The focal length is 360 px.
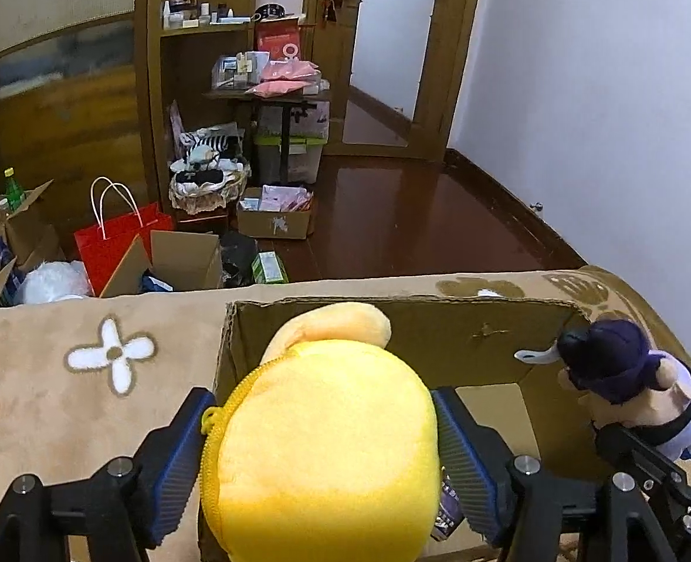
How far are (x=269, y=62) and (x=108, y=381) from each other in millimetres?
1021

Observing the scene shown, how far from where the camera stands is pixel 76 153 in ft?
3.16

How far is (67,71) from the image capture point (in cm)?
79.5

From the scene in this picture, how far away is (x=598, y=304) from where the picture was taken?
16.69 inches

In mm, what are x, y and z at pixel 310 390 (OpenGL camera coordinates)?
(-9, -29, -93)

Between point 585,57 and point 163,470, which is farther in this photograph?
point 585,57

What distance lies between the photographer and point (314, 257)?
1.19 meters

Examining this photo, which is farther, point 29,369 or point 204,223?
point 204,223

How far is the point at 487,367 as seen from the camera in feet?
0.87

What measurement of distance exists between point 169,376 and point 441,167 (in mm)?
2102

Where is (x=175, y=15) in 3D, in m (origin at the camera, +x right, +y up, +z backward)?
(-0.501, 0.828, -0.794)

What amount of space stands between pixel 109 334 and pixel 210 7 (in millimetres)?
1248

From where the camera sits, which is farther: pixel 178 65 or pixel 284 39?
pixel 284 39

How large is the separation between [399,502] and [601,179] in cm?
151.3

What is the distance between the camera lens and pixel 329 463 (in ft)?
0.27

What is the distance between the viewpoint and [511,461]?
0.238 ft

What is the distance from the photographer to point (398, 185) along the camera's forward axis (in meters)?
1.75
